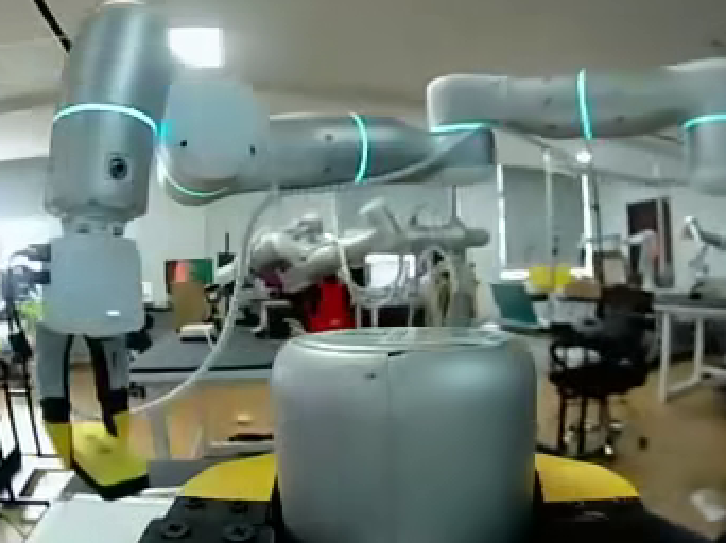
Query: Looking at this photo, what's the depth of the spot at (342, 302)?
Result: 4.34 m
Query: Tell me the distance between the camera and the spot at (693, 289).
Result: 2.87 m
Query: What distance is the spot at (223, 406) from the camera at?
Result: 3.07 m
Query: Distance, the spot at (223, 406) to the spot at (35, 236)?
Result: 2.83 m
